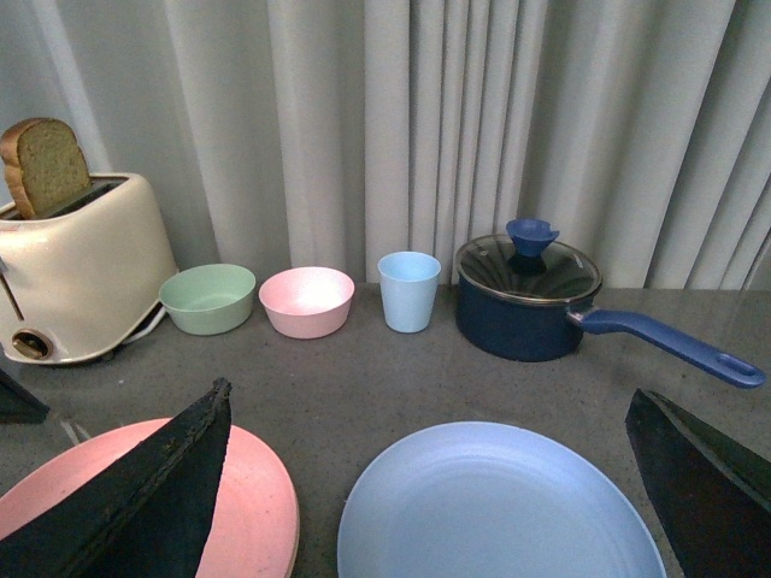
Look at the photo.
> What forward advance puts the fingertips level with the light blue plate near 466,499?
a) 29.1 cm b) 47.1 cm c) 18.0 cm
c)
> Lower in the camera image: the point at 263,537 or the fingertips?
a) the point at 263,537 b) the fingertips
a)
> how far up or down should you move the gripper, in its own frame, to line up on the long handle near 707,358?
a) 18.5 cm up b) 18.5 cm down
b)
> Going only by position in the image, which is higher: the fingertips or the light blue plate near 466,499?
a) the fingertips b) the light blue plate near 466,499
a)
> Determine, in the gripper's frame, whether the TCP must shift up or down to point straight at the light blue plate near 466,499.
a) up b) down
b)
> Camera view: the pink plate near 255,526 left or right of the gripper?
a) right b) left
b)
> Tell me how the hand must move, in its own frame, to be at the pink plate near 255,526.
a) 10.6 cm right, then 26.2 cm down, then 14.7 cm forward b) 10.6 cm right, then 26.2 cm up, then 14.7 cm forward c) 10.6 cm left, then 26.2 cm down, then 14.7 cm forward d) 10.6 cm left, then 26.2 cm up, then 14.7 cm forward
c)
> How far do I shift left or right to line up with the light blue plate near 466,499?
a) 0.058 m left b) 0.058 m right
b)
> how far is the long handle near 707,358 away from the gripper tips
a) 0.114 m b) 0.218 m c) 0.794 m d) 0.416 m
d)
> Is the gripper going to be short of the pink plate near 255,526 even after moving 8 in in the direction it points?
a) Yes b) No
b)
